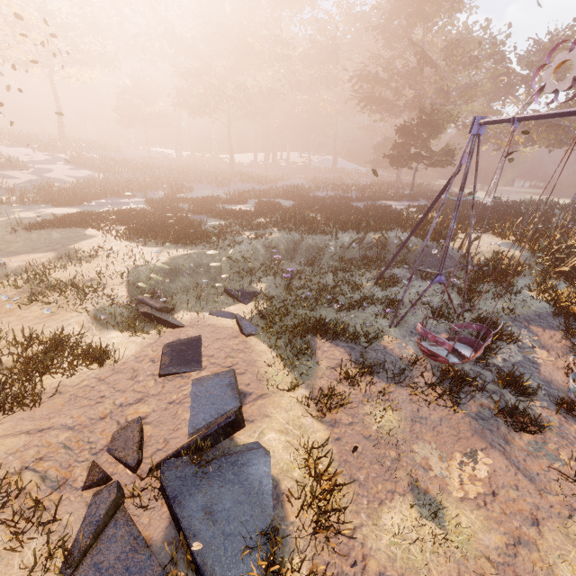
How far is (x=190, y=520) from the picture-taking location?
4.23 m

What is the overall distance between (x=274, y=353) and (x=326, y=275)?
18.9 feet

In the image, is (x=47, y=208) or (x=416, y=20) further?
(x=416, y=20)

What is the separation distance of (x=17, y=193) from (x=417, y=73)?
43738mm

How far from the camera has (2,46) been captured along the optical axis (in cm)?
3781

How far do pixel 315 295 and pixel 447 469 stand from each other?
6.87 m

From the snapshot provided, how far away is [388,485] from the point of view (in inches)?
204

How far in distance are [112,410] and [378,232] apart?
16.0 meters

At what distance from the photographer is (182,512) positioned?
14.1 ft

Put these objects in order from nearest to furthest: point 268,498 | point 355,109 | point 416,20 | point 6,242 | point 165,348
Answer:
point 268,498
point 165,348
point 6,242
point 416,20
point 355,109

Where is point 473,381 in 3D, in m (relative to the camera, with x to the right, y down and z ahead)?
(4.91, 2.46, 7.61)

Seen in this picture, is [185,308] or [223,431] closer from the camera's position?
[223,431]

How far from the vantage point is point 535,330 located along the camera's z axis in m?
9.83

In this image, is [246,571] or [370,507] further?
[370,507]

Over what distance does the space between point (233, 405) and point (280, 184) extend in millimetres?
47340

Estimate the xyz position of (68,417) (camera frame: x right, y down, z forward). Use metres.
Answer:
(-4.59, 2.70, 6.03)

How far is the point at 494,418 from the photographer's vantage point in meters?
6.62

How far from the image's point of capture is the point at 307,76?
166ft

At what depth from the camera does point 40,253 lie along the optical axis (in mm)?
14023

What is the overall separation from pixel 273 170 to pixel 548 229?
60918 millimetres

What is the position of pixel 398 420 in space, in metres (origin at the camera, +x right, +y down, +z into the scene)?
(2.42, 2.91, 6.32)

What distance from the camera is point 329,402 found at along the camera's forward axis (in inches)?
262

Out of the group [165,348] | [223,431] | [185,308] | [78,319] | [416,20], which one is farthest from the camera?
[416,20]
